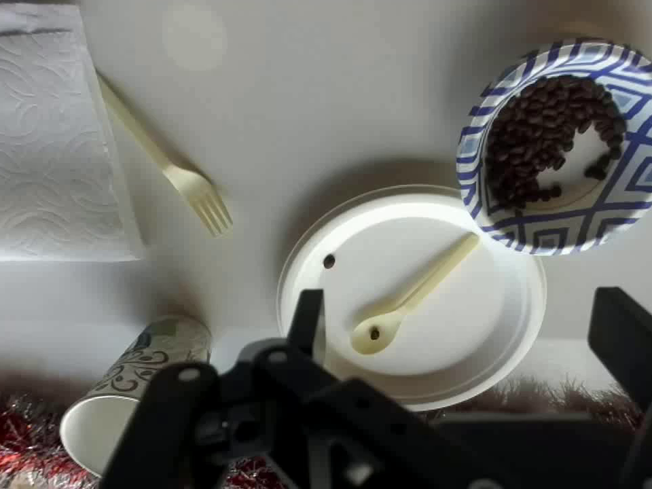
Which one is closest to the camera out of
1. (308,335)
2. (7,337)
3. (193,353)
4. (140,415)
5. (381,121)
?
(140,415)

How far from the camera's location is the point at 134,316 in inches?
17.89

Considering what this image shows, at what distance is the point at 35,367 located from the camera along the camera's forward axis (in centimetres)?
49.0

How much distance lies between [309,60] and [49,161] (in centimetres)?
20.2

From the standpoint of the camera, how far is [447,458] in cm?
7.4

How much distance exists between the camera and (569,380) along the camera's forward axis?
457mm

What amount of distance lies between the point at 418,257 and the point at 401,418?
324mm

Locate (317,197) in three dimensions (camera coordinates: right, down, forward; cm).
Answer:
(-0.6, -3.6, 39.0)

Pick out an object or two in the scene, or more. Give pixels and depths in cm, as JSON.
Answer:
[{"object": "bowl", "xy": [642, 155], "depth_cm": 33.8}, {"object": "plate", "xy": [483, 320], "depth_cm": 42.9}, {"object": "fork", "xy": [183, 180], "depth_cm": 38.3}, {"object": "spoon", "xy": [413, 301], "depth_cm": 42.0}]

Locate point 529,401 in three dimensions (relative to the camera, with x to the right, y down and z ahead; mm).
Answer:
(199, 154, 472)

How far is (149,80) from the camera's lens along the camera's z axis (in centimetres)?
36.0

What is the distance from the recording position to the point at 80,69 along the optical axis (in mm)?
356

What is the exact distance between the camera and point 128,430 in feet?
0.310

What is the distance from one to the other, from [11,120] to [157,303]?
175 millimetres

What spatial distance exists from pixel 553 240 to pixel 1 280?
45.1 centimetres

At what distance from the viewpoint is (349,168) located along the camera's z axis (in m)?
0.378

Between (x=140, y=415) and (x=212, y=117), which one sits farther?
(x=212, y=117)

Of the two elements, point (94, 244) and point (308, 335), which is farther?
point (94, 244)
